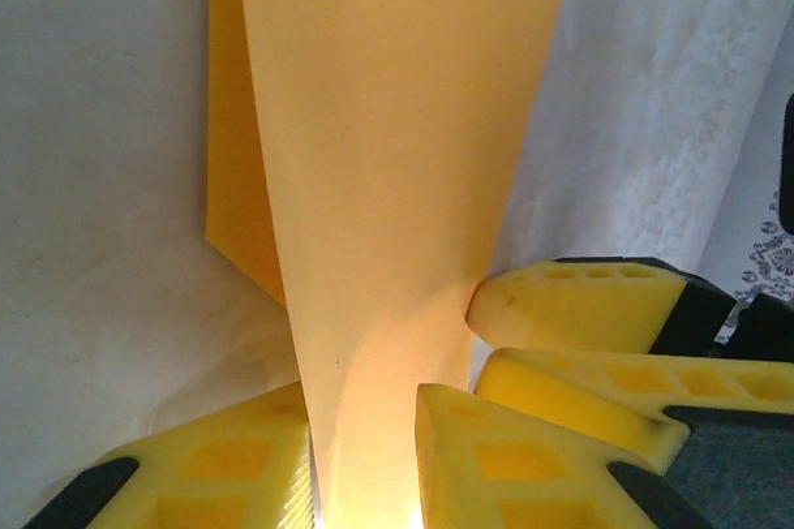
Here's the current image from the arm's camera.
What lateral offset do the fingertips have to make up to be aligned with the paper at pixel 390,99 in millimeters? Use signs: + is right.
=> 3
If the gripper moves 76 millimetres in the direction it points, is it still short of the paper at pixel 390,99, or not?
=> no
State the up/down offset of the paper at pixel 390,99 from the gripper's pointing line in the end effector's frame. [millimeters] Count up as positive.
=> 49
